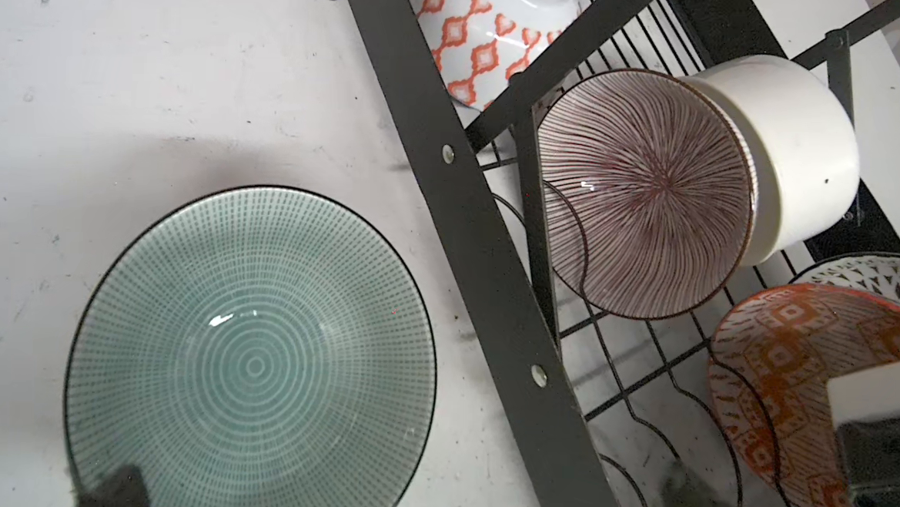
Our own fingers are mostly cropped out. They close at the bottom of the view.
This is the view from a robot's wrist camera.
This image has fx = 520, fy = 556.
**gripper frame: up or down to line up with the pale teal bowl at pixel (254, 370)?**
down

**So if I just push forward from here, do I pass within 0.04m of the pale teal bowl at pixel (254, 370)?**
nope

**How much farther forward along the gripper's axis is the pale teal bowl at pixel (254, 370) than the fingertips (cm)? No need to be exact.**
9

